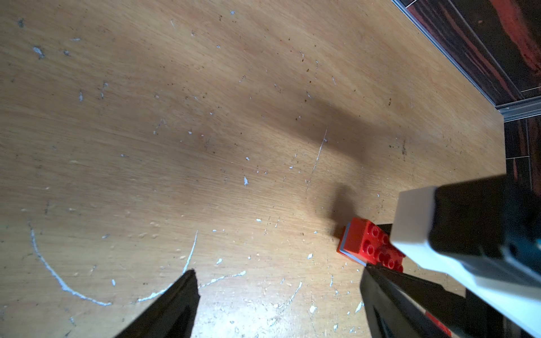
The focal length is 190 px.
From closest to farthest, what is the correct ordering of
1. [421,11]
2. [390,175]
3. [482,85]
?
[390,175]
[421,11]
[482,85]

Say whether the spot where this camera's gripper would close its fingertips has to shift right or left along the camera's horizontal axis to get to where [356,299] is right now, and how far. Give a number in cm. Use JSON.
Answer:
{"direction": "right", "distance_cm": 3.4}

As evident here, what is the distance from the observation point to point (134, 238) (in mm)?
144

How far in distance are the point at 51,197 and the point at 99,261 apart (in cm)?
5.1

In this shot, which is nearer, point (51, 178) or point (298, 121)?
point (51, 178)

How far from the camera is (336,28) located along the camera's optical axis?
26.8 cm

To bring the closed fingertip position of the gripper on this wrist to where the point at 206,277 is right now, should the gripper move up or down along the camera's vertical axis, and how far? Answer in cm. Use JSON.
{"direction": "down", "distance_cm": 3.6}

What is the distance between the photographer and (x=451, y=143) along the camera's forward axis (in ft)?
1.323

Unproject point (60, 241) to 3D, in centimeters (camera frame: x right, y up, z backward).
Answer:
(-14.4, -4.4, -12.6)

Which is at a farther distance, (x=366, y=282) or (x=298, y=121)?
(x=298, y=121)

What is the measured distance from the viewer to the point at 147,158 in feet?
0.499

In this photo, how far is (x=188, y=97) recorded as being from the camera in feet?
0.558

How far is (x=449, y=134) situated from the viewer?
40.2 centimetres

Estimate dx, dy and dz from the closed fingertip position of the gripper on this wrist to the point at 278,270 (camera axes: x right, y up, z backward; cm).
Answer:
(0.2, -4.6, -10.1)

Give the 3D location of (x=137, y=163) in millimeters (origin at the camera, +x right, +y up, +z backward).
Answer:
(-110, 5, -149)

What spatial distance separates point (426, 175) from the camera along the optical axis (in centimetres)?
34.4

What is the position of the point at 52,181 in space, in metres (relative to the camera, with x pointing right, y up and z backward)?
(-0.150, -0.006, -0.127)

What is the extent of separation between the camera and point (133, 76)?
0.500 feet

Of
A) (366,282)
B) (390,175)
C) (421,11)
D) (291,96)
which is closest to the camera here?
(366,282)

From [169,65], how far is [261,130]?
97 mm

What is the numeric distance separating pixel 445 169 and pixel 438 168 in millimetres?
29

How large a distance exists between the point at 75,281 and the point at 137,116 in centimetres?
11.6

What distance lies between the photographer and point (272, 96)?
21.1 centimetres

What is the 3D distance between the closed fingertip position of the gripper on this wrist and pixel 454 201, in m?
0.087

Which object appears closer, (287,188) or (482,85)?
(287,188)

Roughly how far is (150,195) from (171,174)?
0.022 metres

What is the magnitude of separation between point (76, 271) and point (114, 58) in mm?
147
